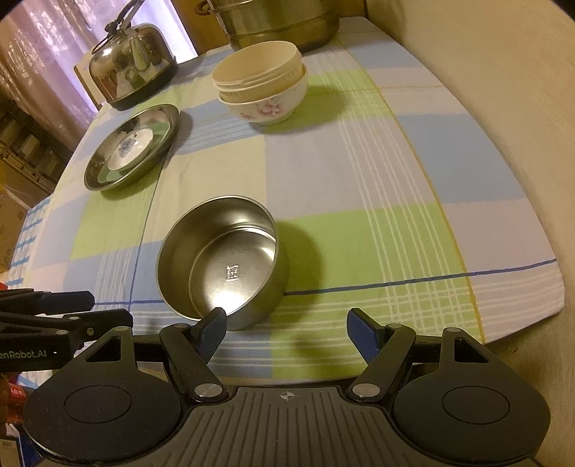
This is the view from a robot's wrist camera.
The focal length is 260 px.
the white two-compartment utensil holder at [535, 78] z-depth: Not in view.
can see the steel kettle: Yes.
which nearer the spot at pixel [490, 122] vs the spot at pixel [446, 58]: The spot at pixel [490, 122].
